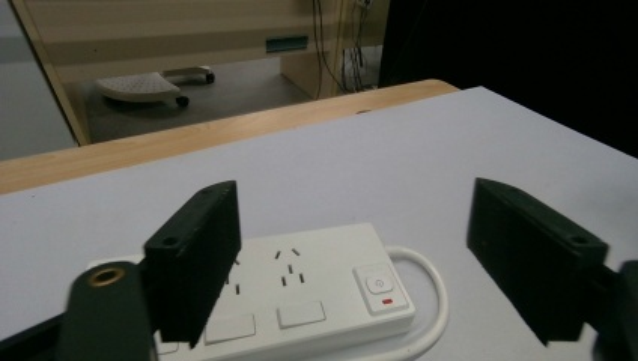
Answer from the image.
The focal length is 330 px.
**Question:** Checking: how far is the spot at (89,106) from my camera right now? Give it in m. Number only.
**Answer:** 1.705

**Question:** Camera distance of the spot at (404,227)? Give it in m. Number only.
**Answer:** 0.309

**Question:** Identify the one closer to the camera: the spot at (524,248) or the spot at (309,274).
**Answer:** spot at (524,248)

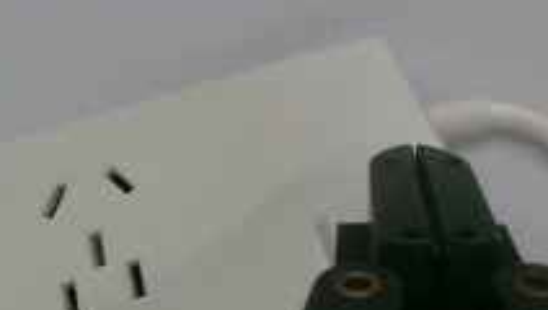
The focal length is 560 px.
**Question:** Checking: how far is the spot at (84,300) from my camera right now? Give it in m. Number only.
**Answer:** 0.114

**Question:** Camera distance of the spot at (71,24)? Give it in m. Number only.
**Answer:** 0.189

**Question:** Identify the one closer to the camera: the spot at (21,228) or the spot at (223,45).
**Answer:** spot at (21,228)

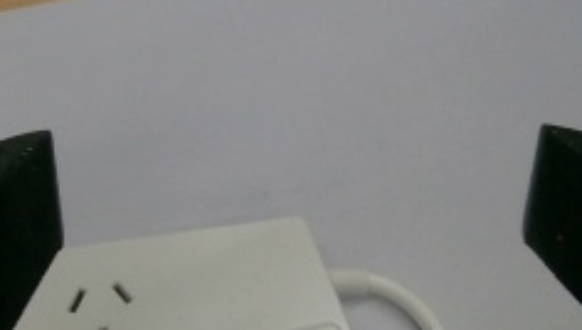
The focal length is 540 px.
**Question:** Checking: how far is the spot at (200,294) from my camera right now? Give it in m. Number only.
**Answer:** 0.174

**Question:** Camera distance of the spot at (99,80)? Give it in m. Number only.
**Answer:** 0.264

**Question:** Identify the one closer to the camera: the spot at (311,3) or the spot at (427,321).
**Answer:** spot at (427,321)

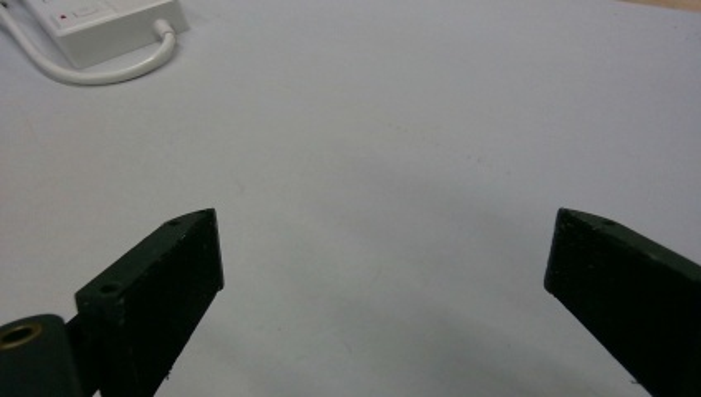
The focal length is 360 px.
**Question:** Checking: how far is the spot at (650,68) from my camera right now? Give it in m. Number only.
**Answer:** 0.223

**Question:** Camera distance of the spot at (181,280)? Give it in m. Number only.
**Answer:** 0.071

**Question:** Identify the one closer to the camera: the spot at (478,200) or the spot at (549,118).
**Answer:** spot at (478,200)

